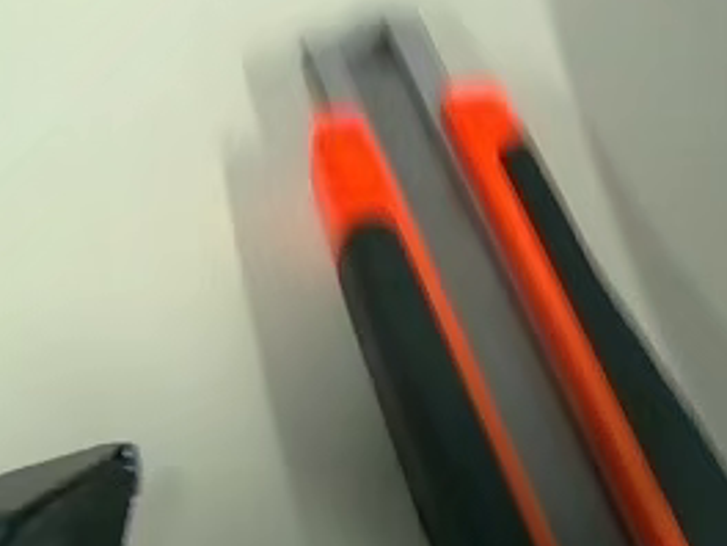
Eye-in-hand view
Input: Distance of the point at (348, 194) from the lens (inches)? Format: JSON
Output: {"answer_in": 5}
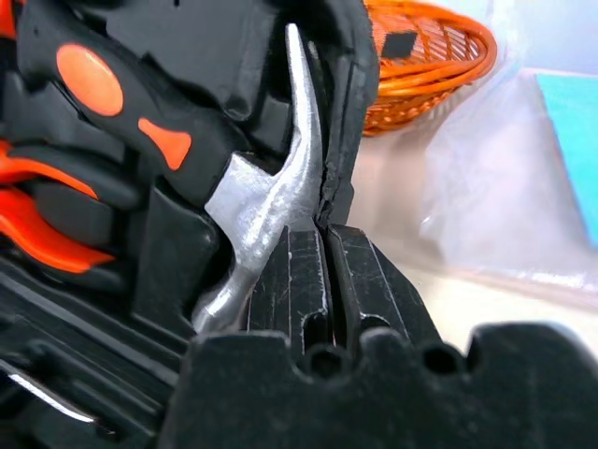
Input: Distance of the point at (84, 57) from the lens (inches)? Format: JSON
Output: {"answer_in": 5}
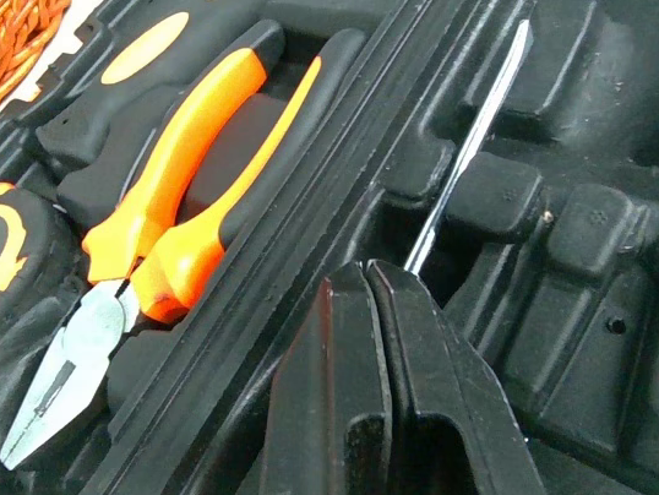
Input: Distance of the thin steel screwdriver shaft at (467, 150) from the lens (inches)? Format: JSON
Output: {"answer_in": 5}
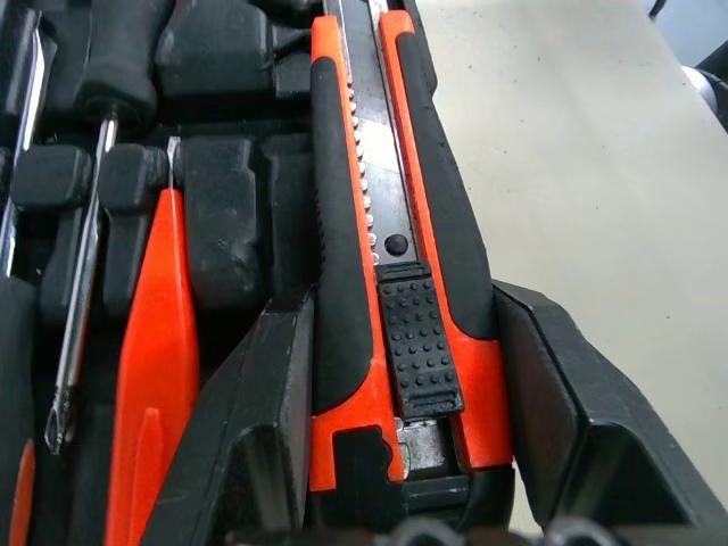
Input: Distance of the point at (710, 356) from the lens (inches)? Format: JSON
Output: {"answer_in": 5}
